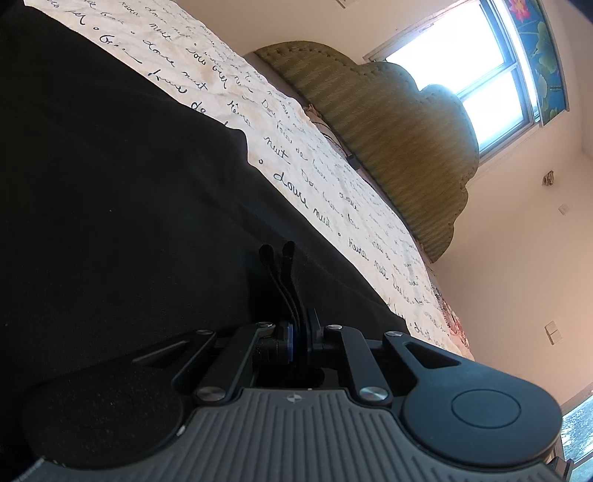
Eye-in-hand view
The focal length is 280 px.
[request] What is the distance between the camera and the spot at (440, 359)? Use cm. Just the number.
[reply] 7.6
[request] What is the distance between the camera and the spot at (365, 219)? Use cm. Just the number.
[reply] 49.0
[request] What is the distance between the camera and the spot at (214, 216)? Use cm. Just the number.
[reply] 14.8
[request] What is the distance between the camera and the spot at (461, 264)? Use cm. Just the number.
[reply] 213.5
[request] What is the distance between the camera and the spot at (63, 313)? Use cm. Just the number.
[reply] 6.2
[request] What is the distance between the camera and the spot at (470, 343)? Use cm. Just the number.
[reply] 176.8
